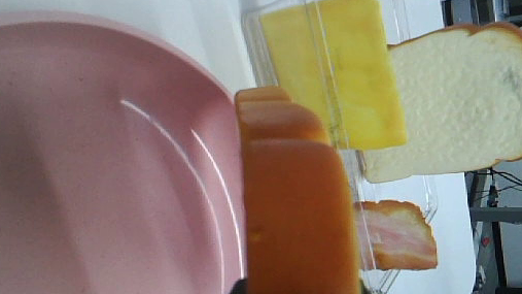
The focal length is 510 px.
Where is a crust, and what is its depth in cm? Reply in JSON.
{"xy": [298, 255], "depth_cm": 8.0}
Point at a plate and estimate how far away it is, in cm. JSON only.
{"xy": [91, 214], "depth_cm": 19.6}
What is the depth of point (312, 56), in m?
0.270
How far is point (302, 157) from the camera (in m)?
0.088
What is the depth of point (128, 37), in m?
0.182
